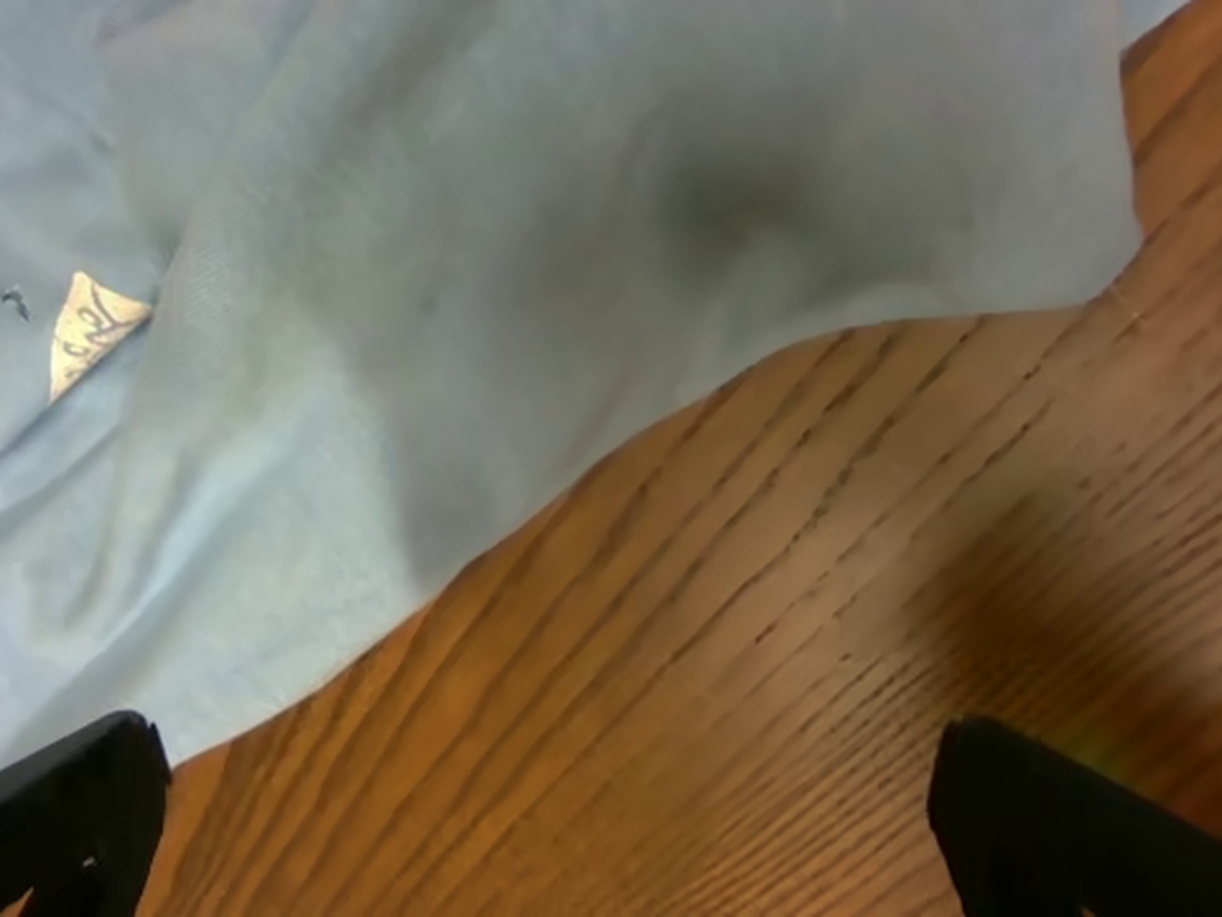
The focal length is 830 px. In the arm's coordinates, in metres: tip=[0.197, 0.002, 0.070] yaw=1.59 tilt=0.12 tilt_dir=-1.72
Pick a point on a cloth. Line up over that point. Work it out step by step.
Cloth: pixel (235, 278)
Spot straight below the gripper: (598, 469)
Error right in the image ≈ -0.073 m
Error up in the image ≈ 0.036 m
Image right, in the arm's axes = (cos(yaw), sin(yaw)) = (cos(1.59), sin(1.59)) = (-0.019, 1.000)
Image up, in the arm's axes = (-sin(yaw), cos(yaw)) = (-1.000, -0.019)
Move = error right × image right + error up × image up = -0.073 × (-0.019, 1.000) + 0.036 × (-1.000, -0.019) = (-0.035, -0.074) m
Target = tip + move = (0.197, 0.002) + (-0.035, -0.074) = (0.162, -0.072) m
Distance to move = √((-0.035)² + (-0.074)²) = 0.082 m
Already lined up (within 0.02 m)? 0.082 ≥ 0.02, so no
